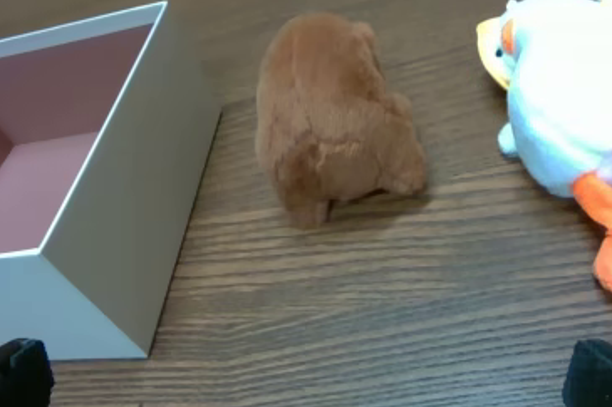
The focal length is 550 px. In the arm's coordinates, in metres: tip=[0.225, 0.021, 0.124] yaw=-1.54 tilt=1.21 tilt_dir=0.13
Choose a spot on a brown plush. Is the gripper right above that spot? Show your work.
Brown plush: pixel (331, 121)
Where the gripper would land: below the picture
Error right in the picture ≈ -0.006 m
Error up in the picture ≈ 0.155 m
Picture right, in the arm's axes = (cos(yaw), sin(yaw)) = (cos(-1.54), sin(-1.54)) = (0.031, -1.000)
Picture up, in the arm's axes = (-sin(yaw), cos(yaw)) = (1.000, 0.031)
Move = error right × picture right + error up × picture up = -0.006 × (0.031, -1.000) + 0.155 × (1.000, 0.031) = (0.155, 0.011) m
New position = tip + move = (0.225, 0.021) + (0.155, 0.011) = (0.380, 0.032) m
Length of the move = √(0.155² + 0.011²) = 0.155 m
Lined up (within 0.02 m)? 0.155 ≥ 0.02, so no
